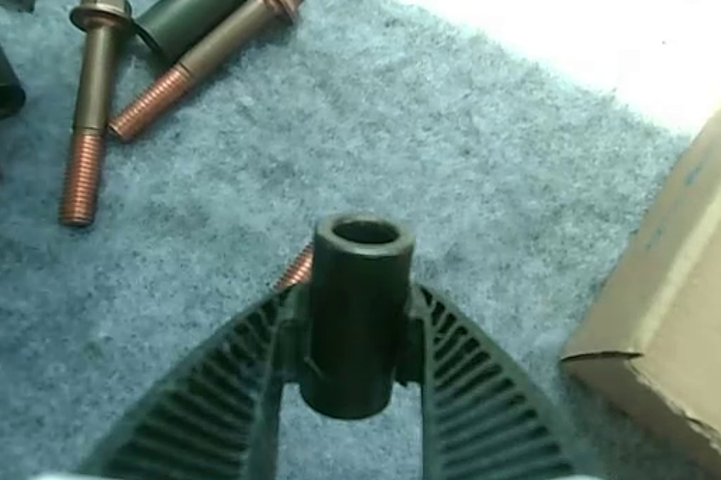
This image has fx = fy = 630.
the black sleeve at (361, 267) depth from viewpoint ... 11 cm
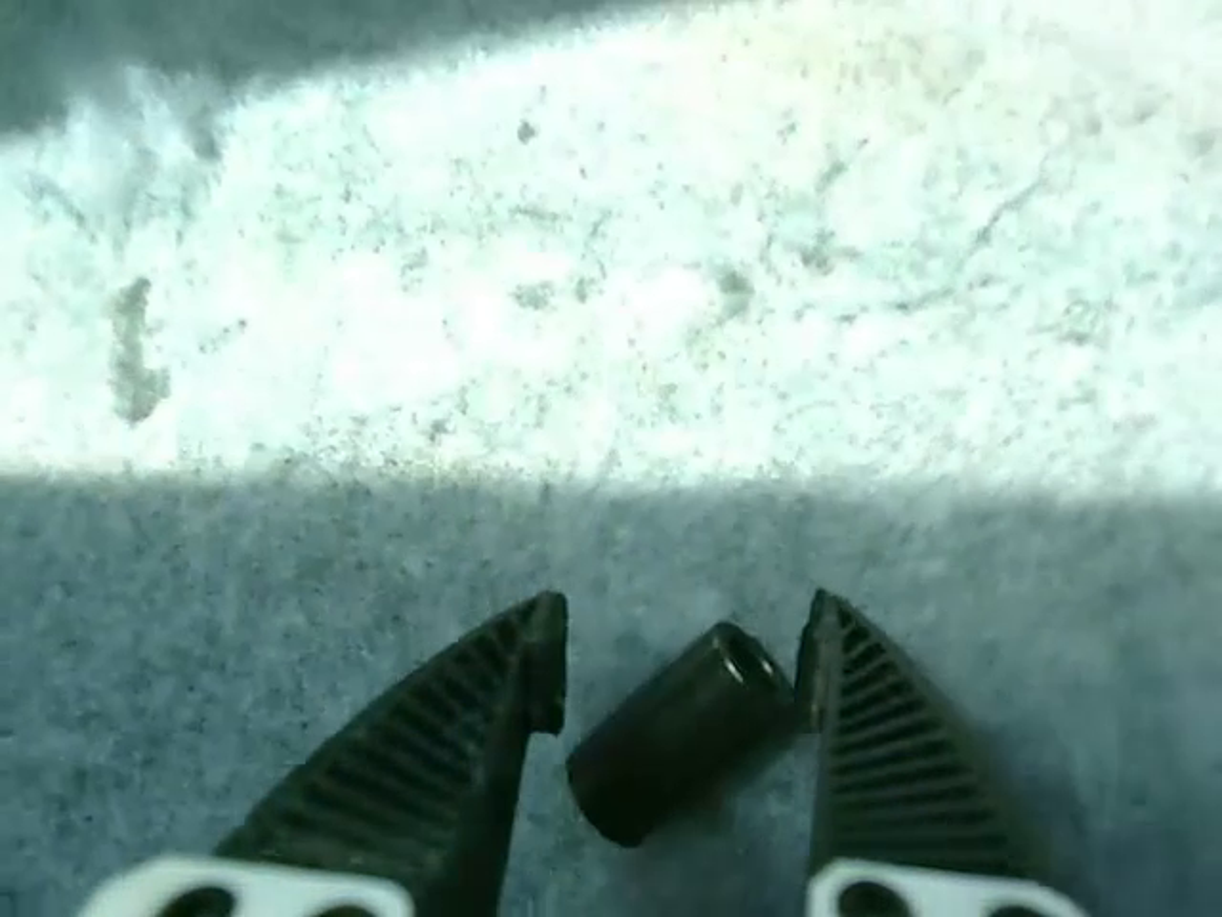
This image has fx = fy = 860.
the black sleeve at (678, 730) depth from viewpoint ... 13 cm
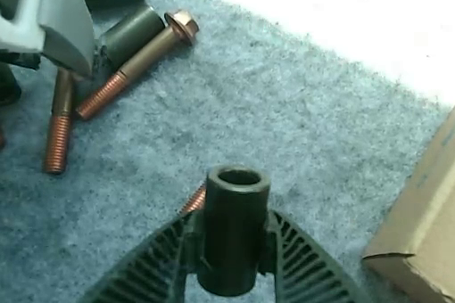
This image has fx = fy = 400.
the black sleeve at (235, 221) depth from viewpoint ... 11 cm
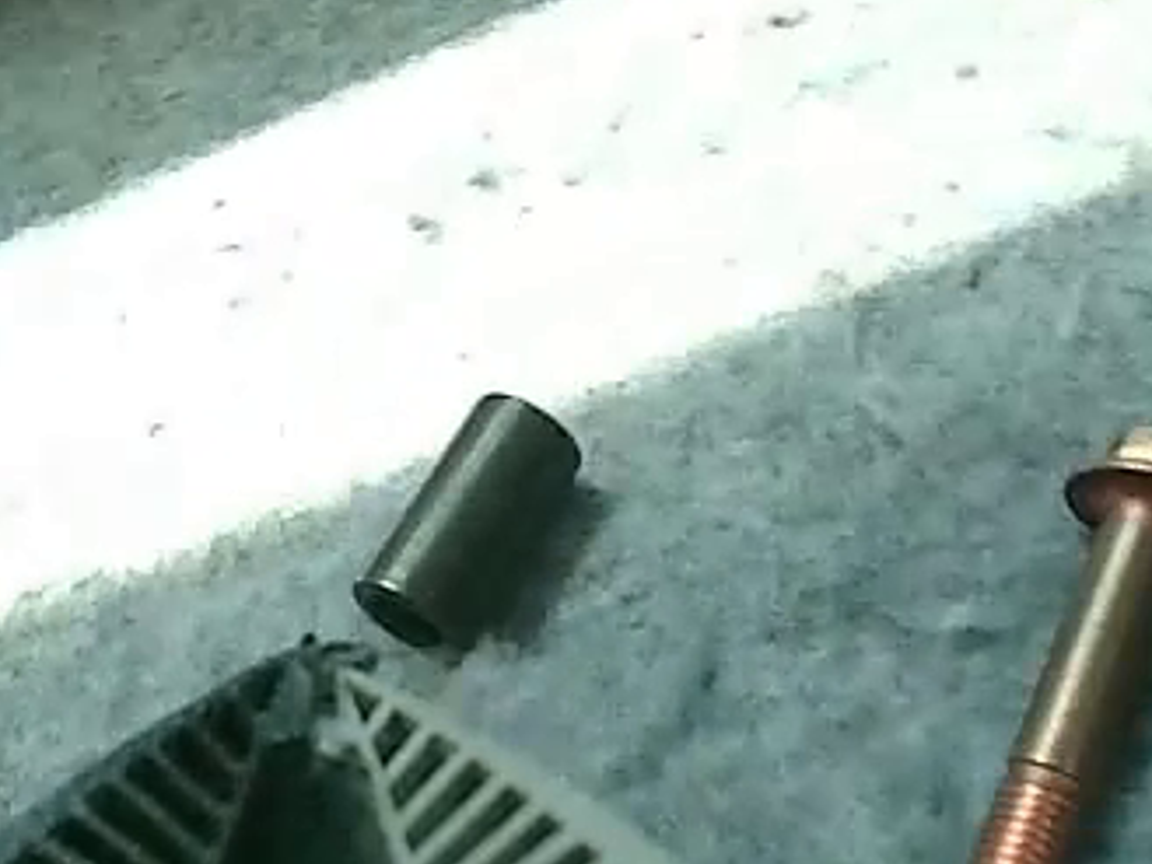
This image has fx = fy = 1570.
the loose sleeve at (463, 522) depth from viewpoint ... 21 cm
